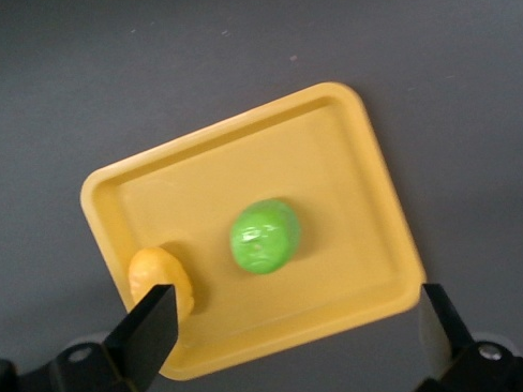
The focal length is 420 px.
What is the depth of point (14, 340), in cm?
49.6
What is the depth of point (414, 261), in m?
0.444
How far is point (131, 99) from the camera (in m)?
0.458
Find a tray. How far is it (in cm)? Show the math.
Location: (301, 150)
Opposite edges: (211, 125), (293, 345)
Span in pixels = √((293 − 211)² + (345 − 125)²) = 235 px
Real span ≈ 25.6 cm
Distance from the camera = focal length × real span ÷ span in pixels = 420 × 25.6 ÷ 235 = 45.8 cm
